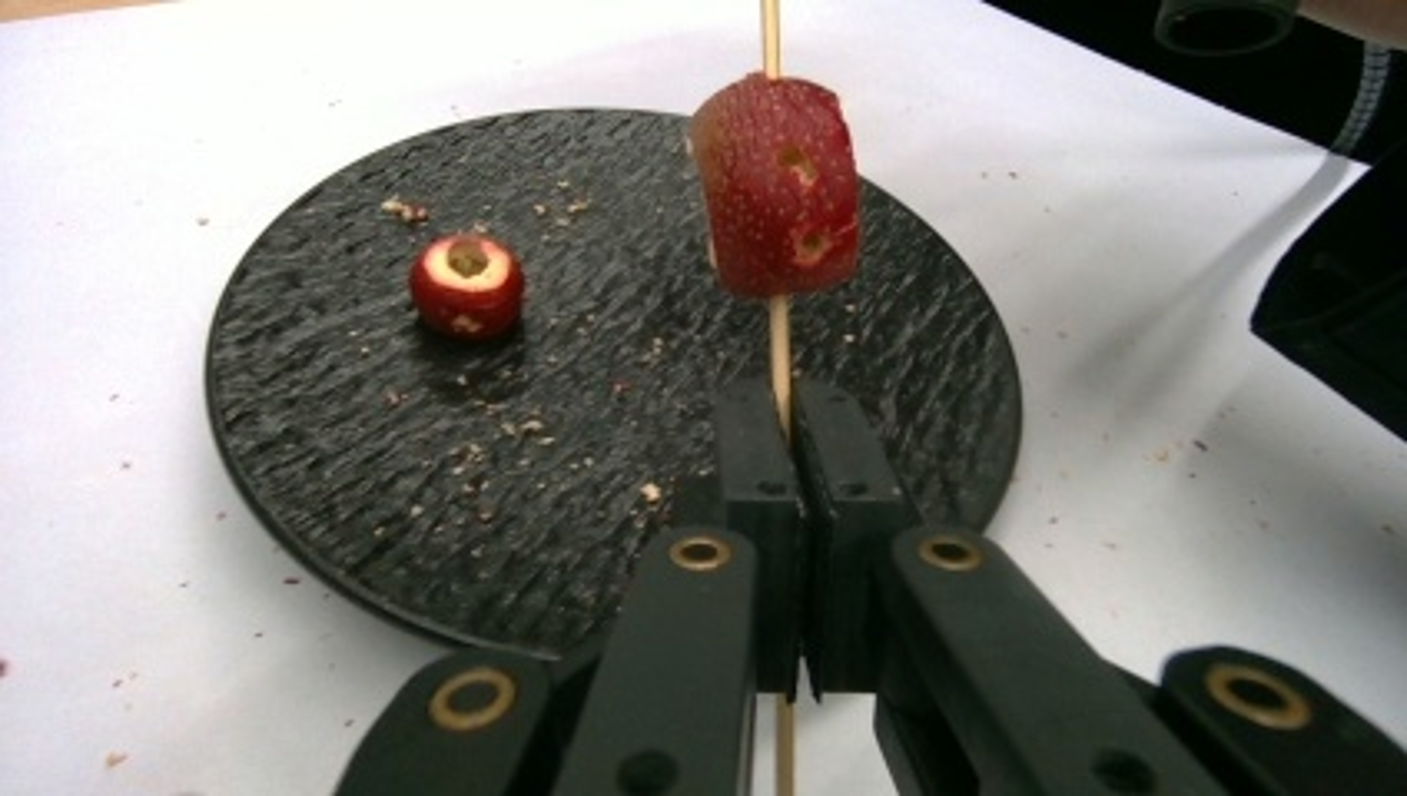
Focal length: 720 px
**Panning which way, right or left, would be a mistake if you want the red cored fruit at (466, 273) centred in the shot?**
right

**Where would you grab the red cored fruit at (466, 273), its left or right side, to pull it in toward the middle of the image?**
right

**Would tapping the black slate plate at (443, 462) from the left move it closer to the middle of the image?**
yes

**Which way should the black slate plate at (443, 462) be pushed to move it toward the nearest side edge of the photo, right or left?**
left

